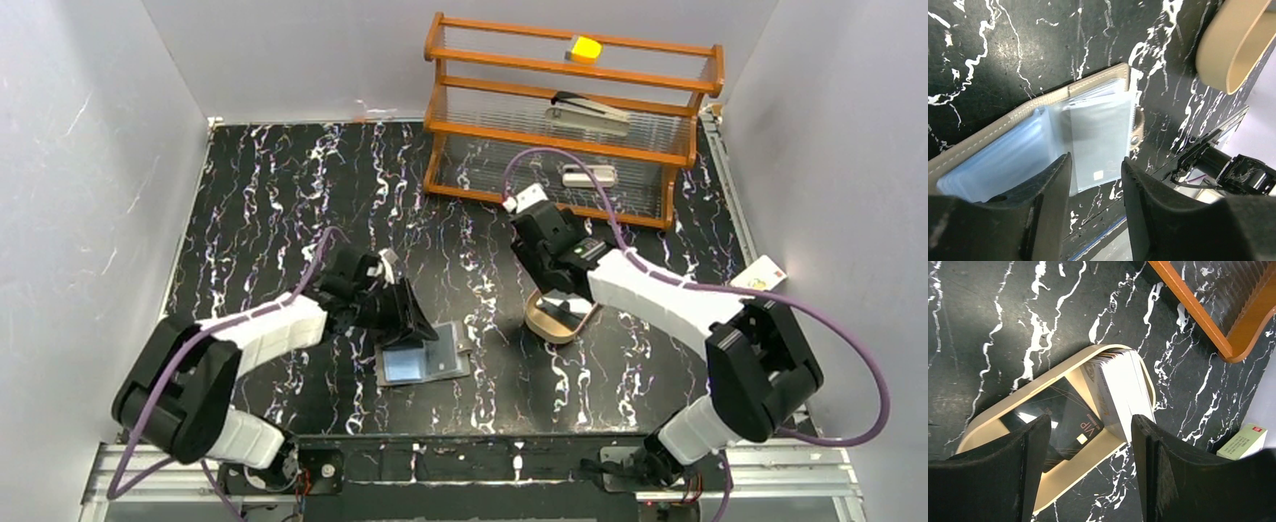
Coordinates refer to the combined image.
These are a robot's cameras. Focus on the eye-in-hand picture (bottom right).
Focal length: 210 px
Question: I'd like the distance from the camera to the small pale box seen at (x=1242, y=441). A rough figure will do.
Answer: 0.37 metres

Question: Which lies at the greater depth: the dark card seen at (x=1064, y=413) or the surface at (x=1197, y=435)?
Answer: the surface at (x=1197, y=435)

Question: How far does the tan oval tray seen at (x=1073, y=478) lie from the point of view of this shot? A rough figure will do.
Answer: 0.21 metres

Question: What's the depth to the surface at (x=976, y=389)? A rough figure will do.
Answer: 0.19 metres

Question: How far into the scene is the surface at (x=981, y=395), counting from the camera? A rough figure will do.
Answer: 0.19 metres

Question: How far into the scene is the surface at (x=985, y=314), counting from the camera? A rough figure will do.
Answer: 0.18 metres

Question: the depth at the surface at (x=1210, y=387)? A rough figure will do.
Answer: 0.34 metres

